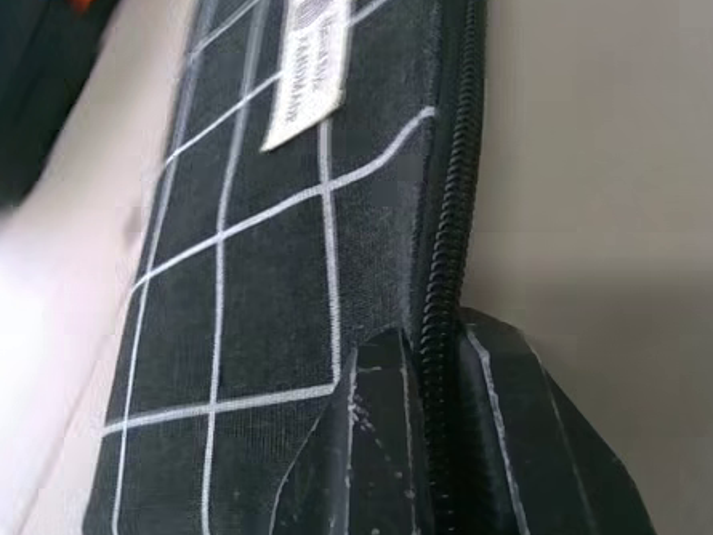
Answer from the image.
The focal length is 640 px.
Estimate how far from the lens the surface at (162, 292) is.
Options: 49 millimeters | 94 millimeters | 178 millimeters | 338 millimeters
178 millimeters
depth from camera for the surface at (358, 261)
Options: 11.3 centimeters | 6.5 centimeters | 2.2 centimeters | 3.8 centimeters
11.3 centimeters
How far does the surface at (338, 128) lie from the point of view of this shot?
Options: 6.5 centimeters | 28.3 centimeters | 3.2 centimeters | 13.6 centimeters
13.6 centimeters
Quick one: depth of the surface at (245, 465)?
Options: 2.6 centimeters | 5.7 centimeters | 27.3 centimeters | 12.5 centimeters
12.5 centimeters
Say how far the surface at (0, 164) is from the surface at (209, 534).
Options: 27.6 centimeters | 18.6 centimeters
27.6 centimeters
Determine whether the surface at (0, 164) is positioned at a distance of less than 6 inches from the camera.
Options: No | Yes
No
